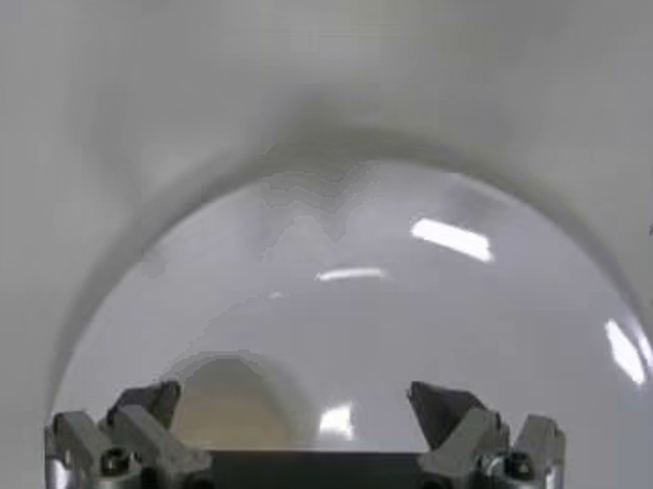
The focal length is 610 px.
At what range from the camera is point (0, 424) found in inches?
11.54

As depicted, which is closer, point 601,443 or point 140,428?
point 140,428

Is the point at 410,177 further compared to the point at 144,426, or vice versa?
the point at 410,177

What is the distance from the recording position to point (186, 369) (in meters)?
0.304

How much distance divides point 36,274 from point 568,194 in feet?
0.947

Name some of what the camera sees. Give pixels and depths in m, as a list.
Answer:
- plate [466,307]: 0.332 m

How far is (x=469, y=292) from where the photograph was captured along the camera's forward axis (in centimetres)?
33.1

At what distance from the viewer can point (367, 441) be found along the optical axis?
1.058 feet

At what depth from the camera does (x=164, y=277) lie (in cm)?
29.3

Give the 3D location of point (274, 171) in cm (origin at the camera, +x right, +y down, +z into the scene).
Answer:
(-2.8, -3.8, 32.3)

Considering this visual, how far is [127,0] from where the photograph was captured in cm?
31.5

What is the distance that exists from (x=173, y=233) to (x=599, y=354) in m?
0.233

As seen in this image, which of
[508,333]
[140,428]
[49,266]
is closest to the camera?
[140,428]

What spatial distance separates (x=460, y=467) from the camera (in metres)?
0.155

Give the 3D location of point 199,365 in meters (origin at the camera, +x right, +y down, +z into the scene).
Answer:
(-0.065, 0.062, 0.306)

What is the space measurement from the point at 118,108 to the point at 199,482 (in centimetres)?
22.5

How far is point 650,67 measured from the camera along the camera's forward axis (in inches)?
14.19

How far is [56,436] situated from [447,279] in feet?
0.718
